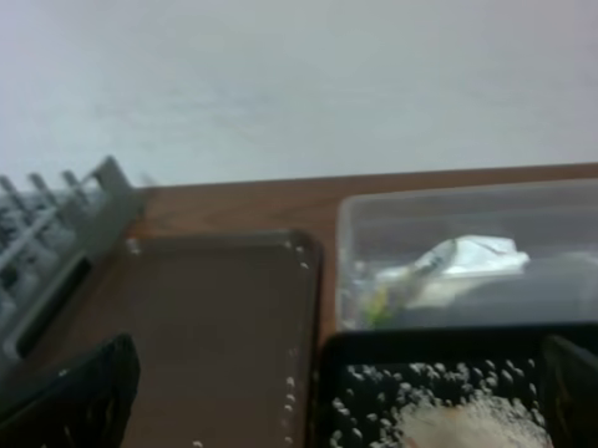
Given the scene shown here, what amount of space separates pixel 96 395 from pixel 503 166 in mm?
655

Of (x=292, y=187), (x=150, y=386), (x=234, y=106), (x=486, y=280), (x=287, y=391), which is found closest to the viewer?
(x=486, y=280)

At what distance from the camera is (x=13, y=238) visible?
62.9 centimetres

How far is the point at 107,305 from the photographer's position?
0.503m

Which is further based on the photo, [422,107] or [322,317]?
[422,107]

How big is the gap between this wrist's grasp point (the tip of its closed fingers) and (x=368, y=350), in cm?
29.4

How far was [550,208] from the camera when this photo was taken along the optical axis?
0.413 meters

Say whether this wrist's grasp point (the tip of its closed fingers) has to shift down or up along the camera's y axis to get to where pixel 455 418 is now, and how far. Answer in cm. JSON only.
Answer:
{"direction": "down", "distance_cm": 12.6}

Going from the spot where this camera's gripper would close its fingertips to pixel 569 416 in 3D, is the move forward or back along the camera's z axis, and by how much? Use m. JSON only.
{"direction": "back", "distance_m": 0.018}

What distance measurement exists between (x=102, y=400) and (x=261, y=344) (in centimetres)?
34.7

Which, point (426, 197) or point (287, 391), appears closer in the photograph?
point (287, 391)

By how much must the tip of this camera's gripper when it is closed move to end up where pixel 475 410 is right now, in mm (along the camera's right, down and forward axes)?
(140, 121, 230)

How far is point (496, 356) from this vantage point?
35.4 cm

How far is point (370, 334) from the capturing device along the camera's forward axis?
1.183 ft

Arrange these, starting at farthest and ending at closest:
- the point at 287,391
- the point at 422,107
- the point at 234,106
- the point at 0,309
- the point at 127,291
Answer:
1. the point at 234,106
2. the point at 422,107
3. the point at 127,291
4. the point at 0,309
5. the point at 287,391

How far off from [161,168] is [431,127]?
449 millimetres

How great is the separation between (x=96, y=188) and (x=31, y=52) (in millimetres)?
231

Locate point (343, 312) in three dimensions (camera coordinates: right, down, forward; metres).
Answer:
(0.048, 0.095, 0.429)

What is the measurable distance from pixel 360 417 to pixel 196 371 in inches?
6.60

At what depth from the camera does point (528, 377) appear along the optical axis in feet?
1.110

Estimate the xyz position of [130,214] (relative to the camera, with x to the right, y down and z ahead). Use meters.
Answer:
(-0.260, -0.015, 0.649)

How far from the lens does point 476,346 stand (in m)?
0.351

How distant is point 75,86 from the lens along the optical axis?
639 millimetres

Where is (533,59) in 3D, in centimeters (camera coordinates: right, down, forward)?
(31.7, -22.3, 51.7)

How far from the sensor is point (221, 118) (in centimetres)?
63.6

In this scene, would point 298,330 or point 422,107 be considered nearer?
point 298,330

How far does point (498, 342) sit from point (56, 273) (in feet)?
1.617
